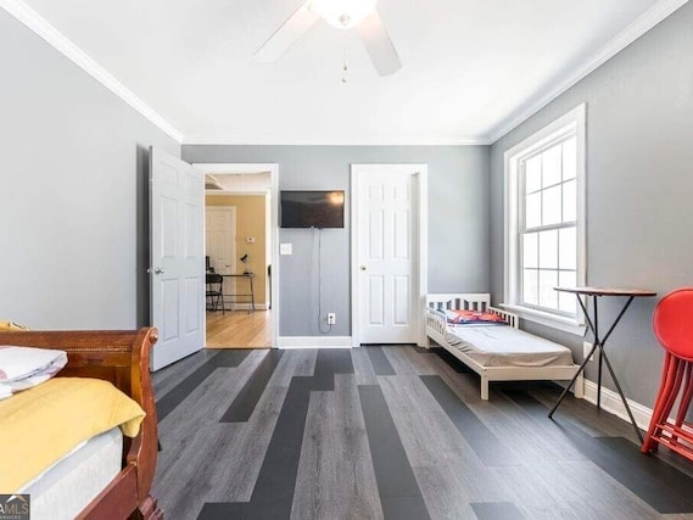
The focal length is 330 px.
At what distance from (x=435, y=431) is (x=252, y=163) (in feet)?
10.5

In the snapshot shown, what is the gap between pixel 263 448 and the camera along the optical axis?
1777 millimetres

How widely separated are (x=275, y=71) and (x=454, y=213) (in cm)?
242

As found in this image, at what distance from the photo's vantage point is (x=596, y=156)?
2.33m

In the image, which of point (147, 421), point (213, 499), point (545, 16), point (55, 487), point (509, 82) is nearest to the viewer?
point (55, 487)

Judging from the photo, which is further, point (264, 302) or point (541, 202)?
point (264, 302)

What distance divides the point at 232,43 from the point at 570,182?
8.94ft

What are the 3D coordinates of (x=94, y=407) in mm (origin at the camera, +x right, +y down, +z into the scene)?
(-779, 455, 1004)

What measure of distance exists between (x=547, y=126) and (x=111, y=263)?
3.78 m

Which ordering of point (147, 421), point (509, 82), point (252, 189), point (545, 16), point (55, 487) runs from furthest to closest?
point (252, 189), point (509, 82), point (545, 16), point (147, 421), point (55, 487)

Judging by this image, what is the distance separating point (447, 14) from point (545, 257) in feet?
7.15

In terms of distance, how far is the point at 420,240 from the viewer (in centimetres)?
379

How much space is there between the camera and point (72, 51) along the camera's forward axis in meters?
2.14

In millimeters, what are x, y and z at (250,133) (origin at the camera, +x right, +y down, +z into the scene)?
(-1063, -1393, 3605)

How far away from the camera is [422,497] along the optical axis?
1.42 metres

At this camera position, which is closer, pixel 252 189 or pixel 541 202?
pixel 541 202

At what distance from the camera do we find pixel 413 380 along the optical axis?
2.77 metres

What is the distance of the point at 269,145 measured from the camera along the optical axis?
3754mm

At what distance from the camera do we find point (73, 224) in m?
2.22

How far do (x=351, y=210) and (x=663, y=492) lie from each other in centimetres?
311

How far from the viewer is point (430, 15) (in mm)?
1868

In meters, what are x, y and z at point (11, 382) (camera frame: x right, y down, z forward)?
(-0.99, 0.36, 0.96)

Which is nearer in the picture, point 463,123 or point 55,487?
point 55,487
